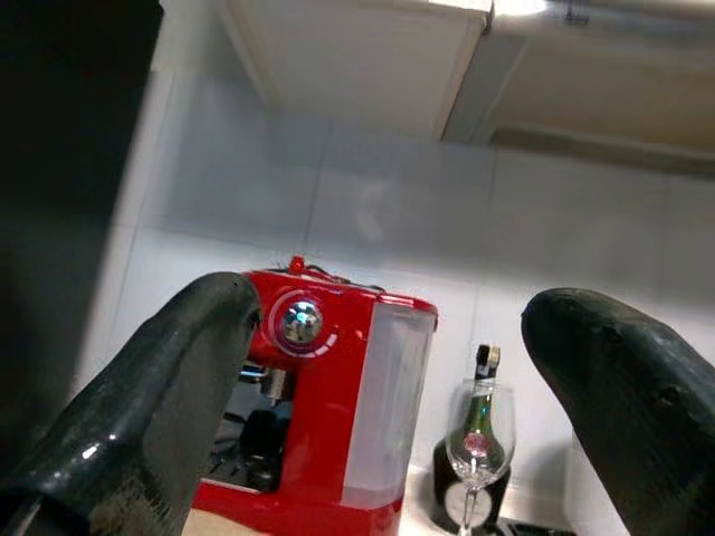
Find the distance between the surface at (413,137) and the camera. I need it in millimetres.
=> The camera is 754 mm from the surface at (413,137).
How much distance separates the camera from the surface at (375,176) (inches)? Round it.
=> Maybe 29 in.
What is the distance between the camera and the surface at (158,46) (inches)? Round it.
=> That's 31 in.
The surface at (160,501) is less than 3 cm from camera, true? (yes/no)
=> No.
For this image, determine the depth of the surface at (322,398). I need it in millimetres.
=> Looks like 475 mm.
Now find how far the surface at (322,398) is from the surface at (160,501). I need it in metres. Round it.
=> Estimated: 0.43 m.
